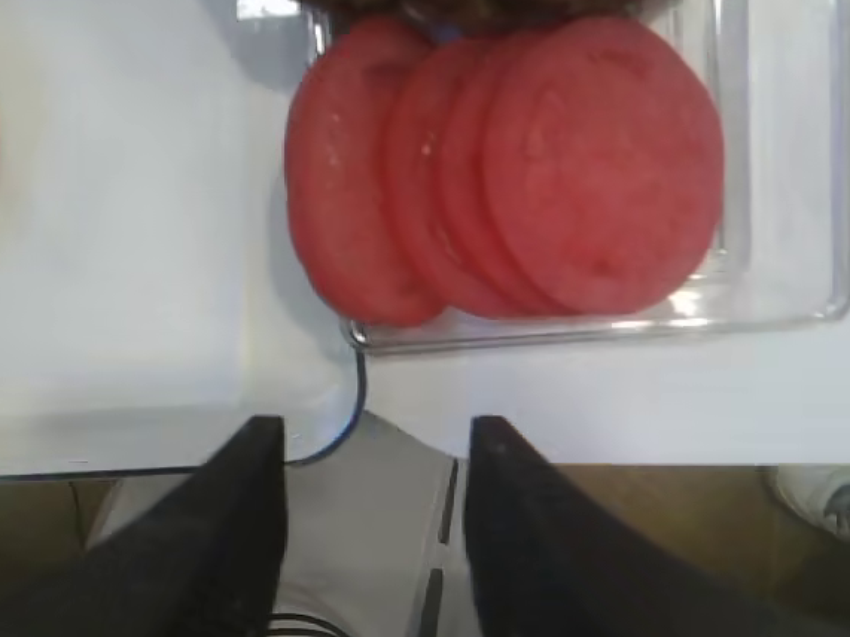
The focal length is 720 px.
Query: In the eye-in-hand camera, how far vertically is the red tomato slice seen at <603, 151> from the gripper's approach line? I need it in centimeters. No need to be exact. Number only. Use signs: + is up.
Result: +4
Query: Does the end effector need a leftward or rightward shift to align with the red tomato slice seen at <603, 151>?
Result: right
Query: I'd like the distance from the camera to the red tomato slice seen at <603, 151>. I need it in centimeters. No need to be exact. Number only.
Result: 20
